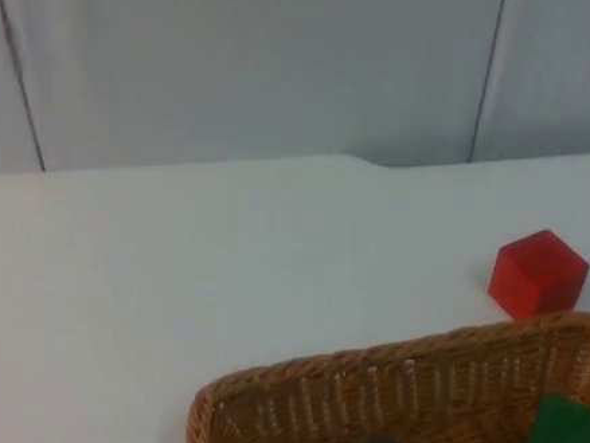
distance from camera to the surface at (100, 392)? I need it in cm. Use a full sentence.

The camera sees the surface at (100, 392) at a depth of 56.6cm.

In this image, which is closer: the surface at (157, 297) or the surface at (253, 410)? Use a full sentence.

Depth-wise, of the surface at (157, 297) and the surface at (253, 410), the nearer is the surface at (253, 410).

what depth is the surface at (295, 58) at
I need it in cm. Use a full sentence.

From where the picture was taken, the surface at (295, 58) is about 70.5cm away.

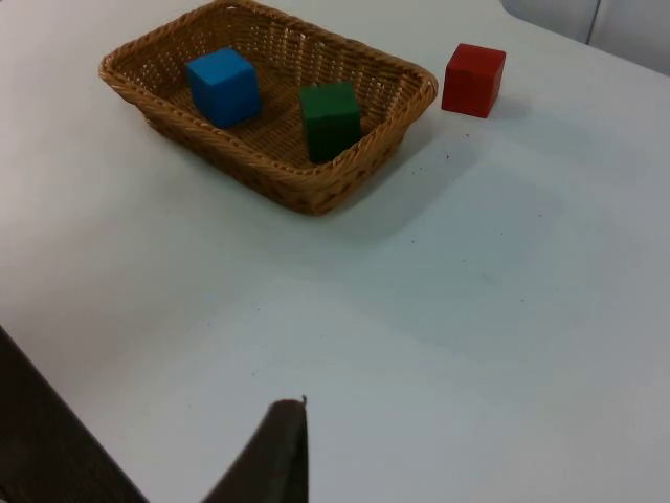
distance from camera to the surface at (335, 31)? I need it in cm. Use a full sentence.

The camera sees the surface at (335, 31) at a depth of 77.4cm.

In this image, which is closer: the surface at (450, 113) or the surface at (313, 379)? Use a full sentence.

Depth-wise, of the surface at (450, 113) and the surface at (313, 379), the nearer is the surface at (313, 379).

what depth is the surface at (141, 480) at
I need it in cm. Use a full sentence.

From where the picture was taken, the surface at (141, 480) is about 40.6cm away.

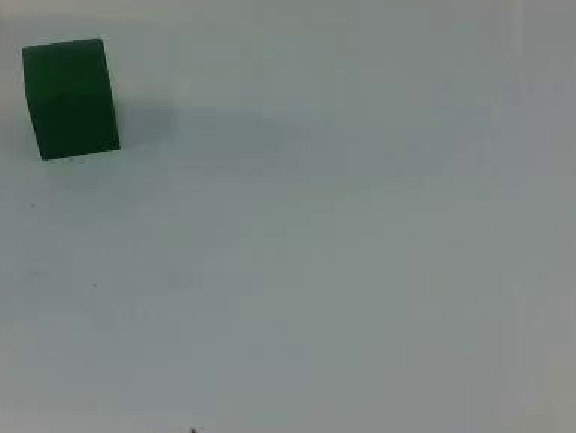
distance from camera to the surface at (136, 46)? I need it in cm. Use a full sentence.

The camera sees the surface at (136, 46) at a depth of 62.7cm.

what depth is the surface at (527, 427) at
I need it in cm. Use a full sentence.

From where the picture was taken, the surface at (527, 427) is about 43.8cm away.

